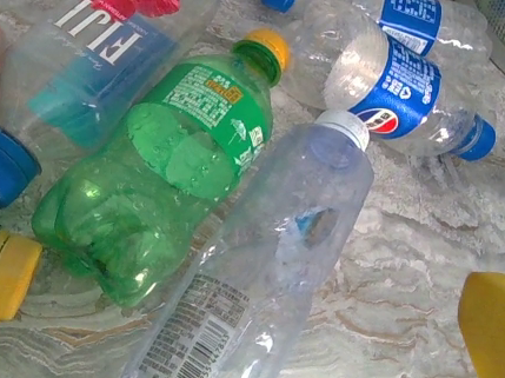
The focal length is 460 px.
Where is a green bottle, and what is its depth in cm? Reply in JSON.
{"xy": [123, 214], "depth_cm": 17.0}
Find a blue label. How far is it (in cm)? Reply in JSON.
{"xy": [397, 104], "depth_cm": 26.5}
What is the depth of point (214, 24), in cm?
30.5
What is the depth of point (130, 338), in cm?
20.6
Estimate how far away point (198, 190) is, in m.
0.19
